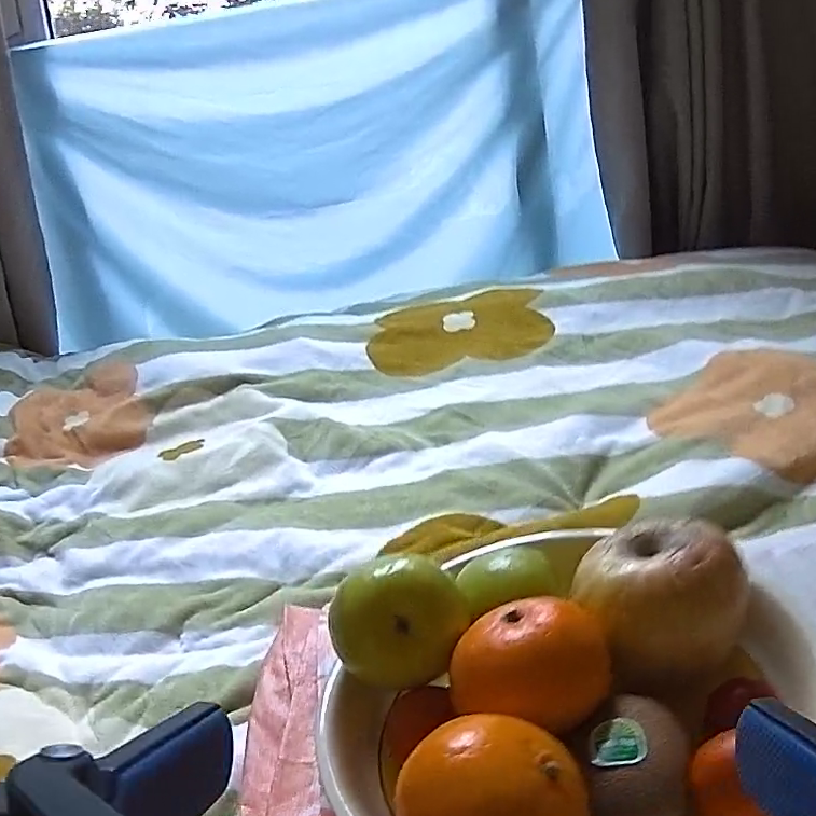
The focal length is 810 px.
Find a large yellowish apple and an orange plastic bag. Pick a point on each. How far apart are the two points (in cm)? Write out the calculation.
Large yellowish apple: at (662, 598), depth ≈ 28.9 cm
Orange plastic bag: at (285, 749), depth ≈ 31.4 cm
Offset across the image ≈ 16.1 cm
Depth offset = 31.4 − 28.9 = 2.5 cm
Distance = √(offset across the image² + depth offset²) = √(16.1² + 2.5²) = 16.3 cm
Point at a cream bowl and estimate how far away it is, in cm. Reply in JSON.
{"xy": [804, 646], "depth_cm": 29.6}
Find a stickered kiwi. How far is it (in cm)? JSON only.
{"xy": [635, 776], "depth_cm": 25.0}
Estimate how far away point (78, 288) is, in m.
1.416
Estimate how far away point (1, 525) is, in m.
0.867
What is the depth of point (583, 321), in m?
1.088
